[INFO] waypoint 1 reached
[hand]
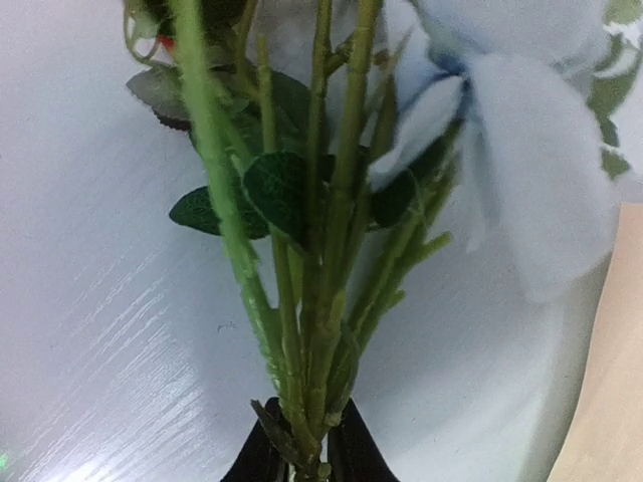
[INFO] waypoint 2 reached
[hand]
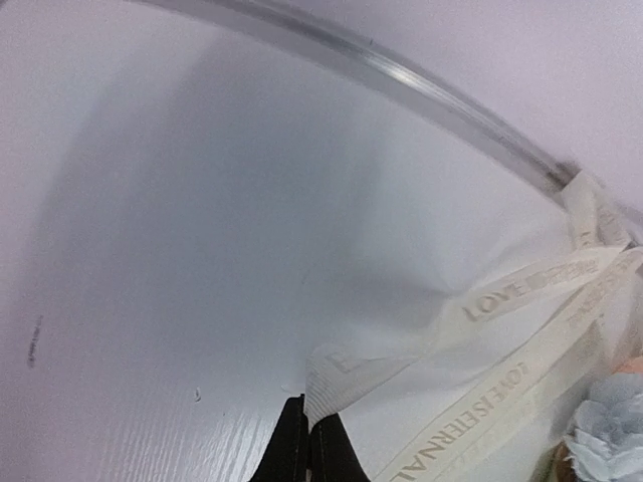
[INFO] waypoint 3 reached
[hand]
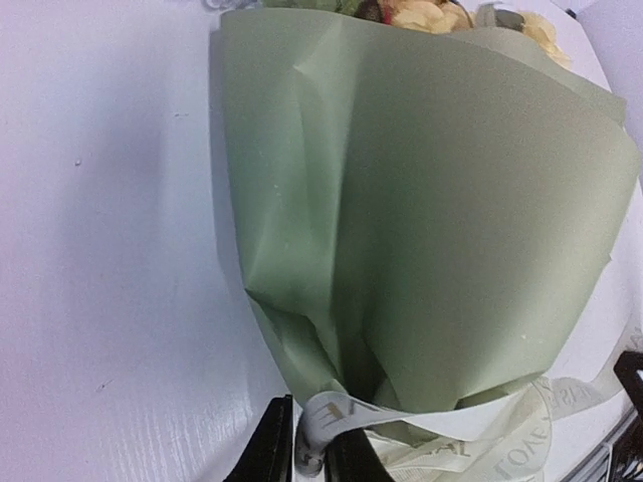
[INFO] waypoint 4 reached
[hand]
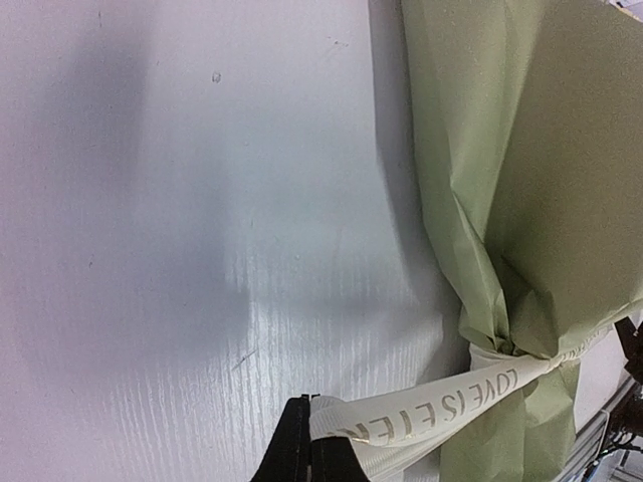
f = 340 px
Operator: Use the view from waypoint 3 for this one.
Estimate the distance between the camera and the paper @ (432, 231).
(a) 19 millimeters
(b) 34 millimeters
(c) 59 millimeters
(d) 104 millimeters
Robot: (d)
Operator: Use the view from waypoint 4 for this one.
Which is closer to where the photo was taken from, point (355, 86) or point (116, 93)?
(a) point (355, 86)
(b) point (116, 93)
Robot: (b)
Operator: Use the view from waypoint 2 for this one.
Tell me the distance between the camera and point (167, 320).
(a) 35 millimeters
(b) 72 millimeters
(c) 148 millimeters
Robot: (c)
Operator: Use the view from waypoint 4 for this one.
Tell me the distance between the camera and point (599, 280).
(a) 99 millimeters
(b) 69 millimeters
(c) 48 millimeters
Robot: (a)
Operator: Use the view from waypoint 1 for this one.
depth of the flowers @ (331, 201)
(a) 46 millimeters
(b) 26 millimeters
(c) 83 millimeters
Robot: (c)
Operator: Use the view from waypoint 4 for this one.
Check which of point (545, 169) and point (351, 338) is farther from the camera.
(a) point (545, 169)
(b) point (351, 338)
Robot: (b)
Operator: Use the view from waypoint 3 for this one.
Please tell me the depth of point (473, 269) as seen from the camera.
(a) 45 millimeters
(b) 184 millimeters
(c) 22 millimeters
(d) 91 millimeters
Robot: (d)
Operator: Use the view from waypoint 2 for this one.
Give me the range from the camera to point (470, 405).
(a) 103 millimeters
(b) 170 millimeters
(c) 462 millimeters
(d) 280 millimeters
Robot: (b)
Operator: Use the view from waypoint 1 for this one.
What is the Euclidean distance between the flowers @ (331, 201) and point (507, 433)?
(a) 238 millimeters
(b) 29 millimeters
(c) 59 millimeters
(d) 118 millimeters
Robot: (d)
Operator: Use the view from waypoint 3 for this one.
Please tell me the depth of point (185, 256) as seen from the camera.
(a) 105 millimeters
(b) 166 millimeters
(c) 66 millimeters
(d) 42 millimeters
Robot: (b)
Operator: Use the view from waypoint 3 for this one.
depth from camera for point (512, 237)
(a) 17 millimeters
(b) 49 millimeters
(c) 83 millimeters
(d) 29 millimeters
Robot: (c)
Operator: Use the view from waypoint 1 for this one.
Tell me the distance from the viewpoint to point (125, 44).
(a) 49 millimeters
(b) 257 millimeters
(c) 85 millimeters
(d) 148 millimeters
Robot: (c)
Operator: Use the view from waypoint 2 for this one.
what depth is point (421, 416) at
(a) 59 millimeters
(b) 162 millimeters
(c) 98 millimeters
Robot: (b)
